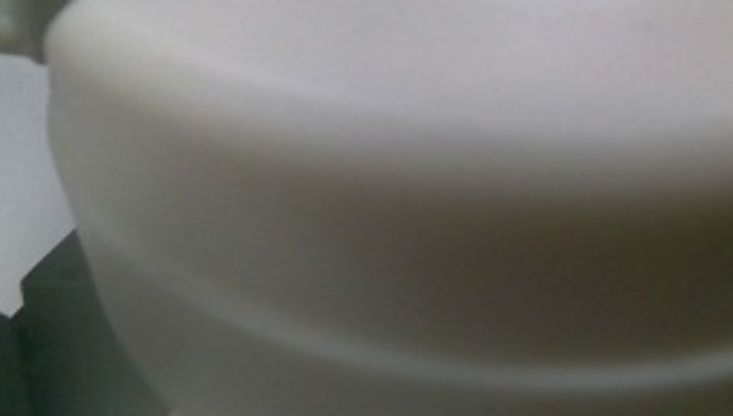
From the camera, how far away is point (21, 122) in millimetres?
250

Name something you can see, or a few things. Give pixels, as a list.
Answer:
- white lid (494, 166)

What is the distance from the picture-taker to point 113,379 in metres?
0.07

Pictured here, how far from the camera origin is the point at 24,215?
212mm

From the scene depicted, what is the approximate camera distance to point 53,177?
226 mm

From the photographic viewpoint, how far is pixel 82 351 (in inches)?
2.77

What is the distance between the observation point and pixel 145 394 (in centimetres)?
7.3

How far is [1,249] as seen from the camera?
20.1cm

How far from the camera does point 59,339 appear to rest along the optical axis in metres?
0.07
